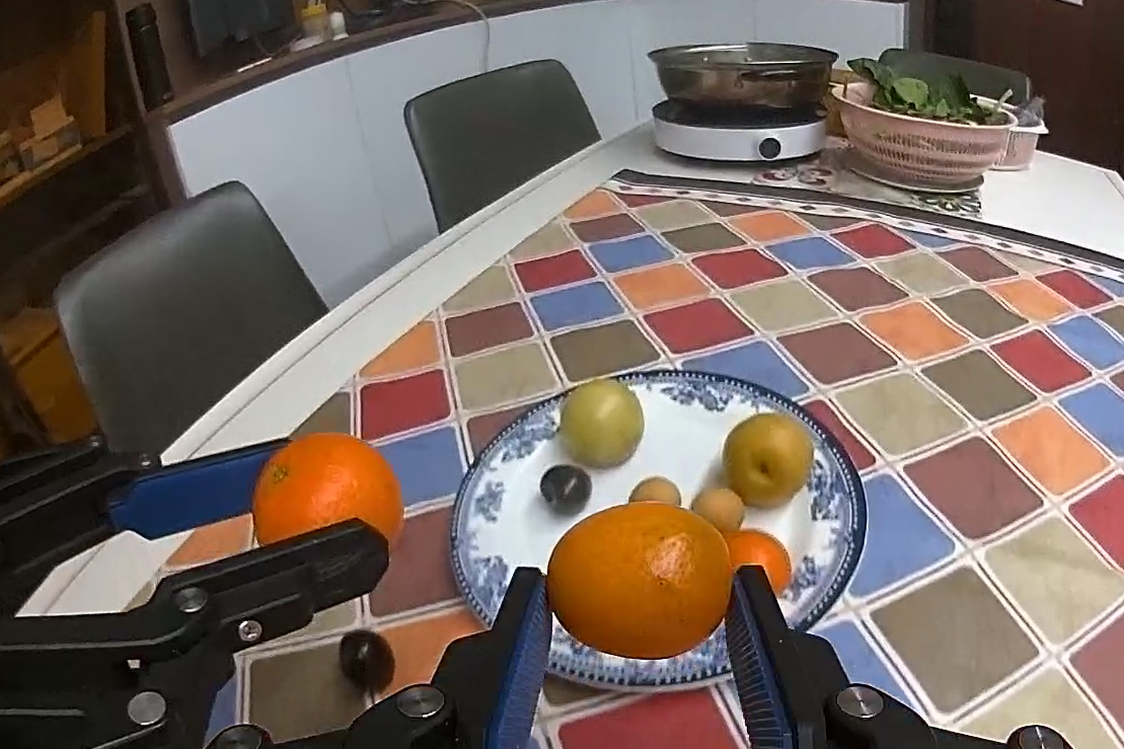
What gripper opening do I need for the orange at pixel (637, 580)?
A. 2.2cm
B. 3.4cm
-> B.
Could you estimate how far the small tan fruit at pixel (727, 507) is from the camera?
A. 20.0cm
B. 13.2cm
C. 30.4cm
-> C.
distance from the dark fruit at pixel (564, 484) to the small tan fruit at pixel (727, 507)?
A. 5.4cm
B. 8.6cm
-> B.
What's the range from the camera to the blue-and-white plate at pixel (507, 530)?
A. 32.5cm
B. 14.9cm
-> A.
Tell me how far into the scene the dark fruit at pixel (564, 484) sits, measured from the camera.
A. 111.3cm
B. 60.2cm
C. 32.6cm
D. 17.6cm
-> C.
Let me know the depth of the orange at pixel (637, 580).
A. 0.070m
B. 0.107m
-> B.
